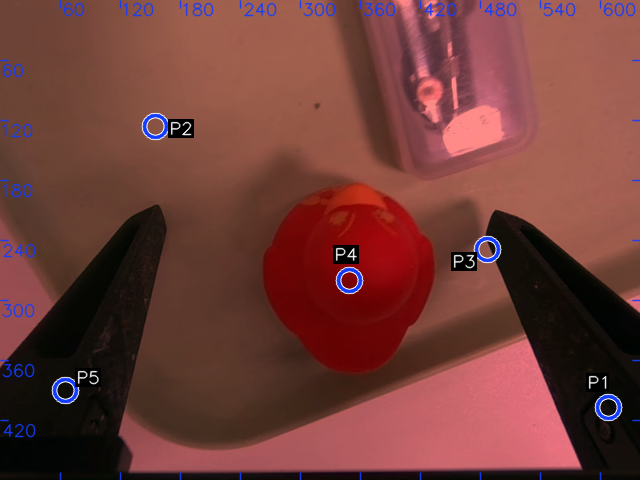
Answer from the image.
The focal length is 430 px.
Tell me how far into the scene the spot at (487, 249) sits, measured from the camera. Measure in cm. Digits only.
13.7
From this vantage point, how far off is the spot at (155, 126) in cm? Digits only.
11.4
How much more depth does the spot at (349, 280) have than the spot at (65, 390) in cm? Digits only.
2.5
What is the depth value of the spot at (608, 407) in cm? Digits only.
7.8
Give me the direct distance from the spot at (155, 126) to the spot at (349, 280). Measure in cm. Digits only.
6.9
